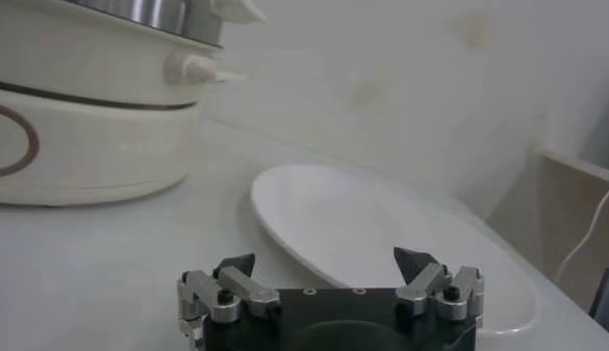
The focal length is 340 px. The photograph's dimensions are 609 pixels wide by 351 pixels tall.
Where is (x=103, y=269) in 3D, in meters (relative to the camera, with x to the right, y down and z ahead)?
(-0.132, 0.062, 0.225)

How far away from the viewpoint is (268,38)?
0.654m

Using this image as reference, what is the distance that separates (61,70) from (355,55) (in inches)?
20.98

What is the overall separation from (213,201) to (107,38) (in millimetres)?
183

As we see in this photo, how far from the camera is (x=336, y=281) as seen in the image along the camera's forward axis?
249 millimetres

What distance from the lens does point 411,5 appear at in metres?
0.636

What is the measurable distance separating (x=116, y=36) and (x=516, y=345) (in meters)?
0.392

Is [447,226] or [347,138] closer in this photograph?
[447,226]

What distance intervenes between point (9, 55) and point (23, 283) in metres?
0.137

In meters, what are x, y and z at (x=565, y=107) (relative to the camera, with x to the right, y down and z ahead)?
(0.536, -0.139, 0.687)

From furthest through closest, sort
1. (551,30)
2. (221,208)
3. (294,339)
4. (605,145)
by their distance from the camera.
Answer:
(605,145) > (551,30) > (221,208) > (294,339)

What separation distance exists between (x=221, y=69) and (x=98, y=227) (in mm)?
161

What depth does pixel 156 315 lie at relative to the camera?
0.204 m

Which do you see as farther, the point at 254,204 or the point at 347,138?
the point at 347,138

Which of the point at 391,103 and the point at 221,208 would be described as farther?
the point at 391,103

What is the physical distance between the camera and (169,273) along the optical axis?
0.241 m

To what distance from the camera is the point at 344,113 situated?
69.4 centimetres

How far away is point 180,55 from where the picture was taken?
0.889ft

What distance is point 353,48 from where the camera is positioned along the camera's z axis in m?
0.659

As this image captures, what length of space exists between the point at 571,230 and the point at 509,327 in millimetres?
654

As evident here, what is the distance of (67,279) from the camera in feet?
0.683

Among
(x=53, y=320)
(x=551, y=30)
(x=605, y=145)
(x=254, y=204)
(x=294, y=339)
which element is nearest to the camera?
(x=294, y=339)

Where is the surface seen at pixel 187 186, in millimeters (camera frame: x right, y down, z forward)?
(-128, 13, 378)
